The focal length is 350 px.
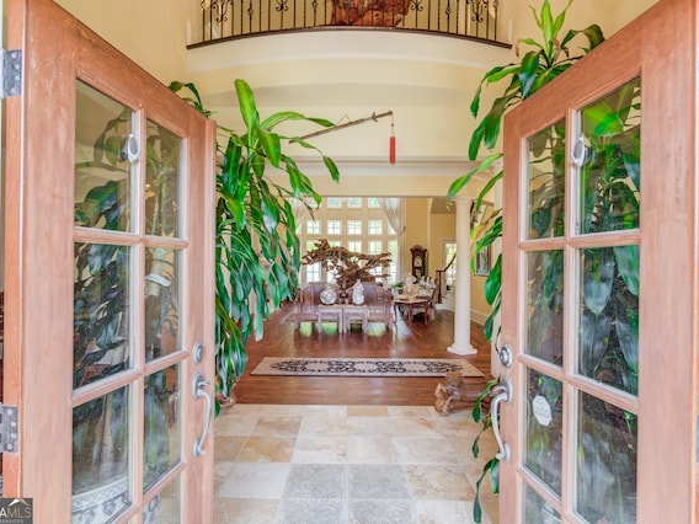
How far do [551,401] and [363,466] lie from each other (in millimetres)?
1496

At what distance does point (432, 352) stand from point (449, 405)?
2176mm

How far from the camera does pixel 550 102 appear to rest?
1051 mm

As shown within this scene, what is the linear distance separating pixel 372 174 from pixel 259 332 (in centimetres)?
372

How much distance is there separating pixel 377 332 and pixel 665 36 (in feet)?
19.3

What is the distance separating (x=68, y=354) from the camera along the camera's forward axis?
76 cm

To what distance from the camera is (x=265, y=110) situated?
3.18m

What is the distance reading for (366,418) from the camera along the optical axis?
9.46 ft

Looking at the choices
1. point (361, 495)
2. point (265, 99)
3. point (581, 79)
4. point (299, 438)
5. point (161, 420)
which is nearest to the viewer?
point (581, 79)

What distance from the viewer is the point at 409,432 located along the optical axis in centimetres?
265

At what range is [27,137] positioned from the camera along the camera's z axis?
66cm

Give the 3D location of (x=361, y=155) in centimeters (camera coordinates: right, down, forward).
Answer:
(11, -105, 340)

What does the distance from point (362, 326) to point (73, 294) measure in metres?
6.07

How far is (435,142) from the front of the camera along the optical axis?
335cm

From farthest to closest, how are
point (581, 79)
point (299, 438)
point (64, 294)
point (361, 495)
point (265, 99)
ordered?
point (265, 99)
point (299, 438)
point (361, 495)
point (581, 79)
point (64, 294)

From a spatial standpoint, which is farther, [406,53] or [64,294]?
[406,53]

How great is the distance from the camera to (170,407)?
3.74ft

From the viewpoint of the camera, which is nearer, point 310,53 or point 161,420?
point 161,420

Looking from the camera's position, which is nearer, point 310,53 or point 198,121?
point 198,121

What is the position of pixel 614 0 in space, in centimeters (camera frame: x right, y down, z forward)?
(132, -130, 172)

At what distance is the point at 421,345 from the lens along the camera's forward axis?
5.54 m

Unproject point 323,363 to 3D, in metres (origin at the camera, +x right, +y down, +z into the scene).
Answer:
(-0.35, 1.32, 4.50)

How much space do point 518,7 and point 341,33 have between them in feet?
4.56
